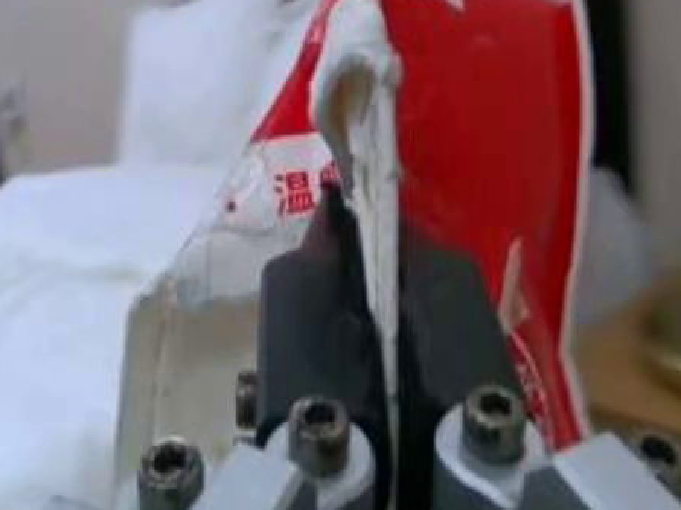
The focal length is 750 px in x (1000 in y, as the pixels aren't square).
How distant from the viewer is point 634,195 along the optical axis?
1137mm

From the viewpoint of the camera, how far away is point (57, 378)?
2.285 ft

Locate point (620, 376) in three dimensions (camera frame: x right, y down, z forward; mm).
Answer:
(285, 94, 779)

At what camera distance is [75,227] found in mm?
1188

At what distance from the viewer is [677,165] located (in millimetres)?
1084

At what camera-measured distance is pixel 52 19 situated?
2.852 m

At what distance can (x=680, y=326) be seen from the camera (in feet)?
2.592

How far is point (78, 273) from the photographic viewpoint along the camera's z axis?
1.024 m

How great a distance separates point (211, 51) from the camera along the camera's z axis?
1.563 m

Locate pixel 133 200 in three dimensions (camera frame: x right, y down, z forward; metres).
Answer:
(-0.331, -0.065, 1.169)

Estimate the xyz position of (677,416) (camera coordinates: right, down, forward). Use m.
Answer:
(0.307, 0.111, 0.703)

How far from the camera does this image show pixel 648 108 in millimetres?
1100
